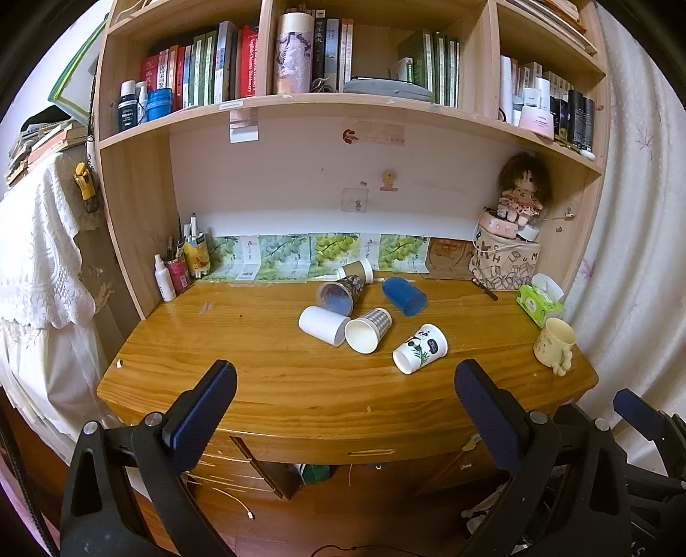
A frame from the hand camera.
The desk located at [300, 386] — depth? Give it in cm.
approximately 42.3 centimeters

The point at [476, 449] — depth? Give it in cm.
approximately 48.3 centimeters

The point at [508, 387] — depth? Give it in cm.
approximately 40.9 centimeters

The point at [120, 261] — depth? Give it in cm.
approximately 44.1 centimeters

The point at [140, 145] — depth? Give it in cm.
approximately 43.1 centimeters

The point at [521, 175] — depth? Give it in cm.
approximately 57.6 centimeters

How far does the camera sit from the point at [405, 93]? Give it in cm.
approximately 34.6 centimeters

